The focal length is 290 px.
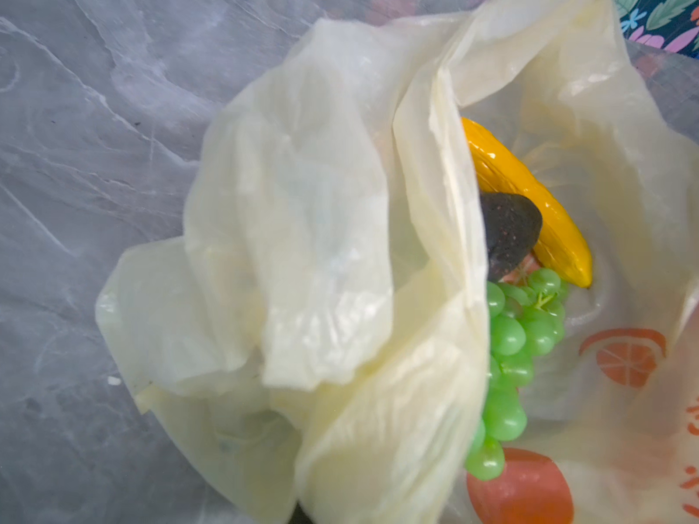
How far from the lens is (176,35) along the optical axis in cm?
22.2

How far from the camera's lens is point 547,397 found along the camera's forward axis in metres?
0.183

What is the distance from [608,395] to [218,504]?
8.63 inches

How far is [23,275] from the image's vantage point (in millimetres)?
140

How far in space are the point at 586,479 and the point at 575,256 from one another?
0.131 meters

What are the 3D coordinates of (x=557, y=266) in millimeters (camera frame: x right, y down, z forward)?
(154, 3, 222)

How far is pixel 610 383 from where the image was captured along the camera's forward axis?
0.180 m

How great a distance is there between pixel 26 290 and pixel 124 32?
0.603ft

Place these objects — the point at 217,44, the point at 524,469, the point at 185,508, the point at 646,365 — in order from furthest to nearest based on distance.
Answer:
the point at 217,44 → the point at 646,365 → the point at 524,469 → the point at 185,508

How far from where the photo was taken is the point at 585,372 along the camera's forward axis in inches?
7.43

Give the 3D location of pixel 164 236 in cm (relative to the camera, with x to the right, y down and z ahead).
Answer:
(-10.7, -1.4, 16.6)

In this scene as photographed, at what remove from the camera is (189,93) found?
20.5 cm

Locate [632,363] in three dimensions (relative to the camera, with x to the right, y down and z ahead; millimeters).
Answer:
(171, 58, 181)

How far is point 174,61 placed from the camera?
0.696 feet

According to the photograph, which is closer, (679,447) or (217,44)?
(679,447)

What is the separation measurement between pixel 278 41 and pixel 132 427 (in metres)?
0.277

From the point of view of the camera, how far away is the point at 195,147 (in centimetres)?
19.1

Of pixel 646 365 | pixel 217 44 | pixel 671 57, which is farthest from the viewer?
pixel 671 57

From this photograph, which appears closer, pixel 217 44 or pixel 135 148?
pixel 135 148

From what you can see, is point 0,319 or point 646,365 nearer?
point 0,319

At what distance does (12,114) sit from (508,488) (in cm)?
33.5

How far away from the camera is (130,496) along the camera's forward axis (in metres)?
0.123

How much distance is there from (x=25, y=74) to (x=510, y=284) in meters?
0.333
